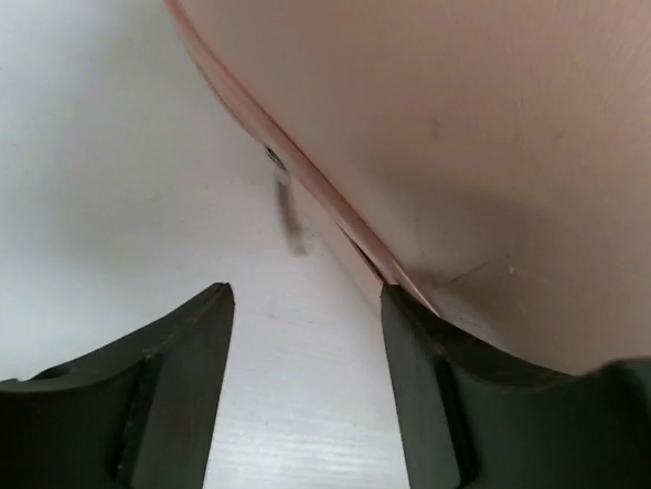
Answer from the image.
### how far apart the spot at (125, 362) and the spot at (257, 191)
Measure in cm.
18.5

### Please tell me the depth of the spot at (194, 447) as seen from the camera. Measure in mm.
106

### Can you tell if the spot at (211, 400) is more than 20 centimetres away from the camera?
No.

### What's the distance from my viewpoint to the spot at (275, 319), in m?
0.257

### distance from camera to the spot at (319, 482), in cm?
26.2

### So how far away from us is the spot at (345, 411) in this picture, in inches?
10.6

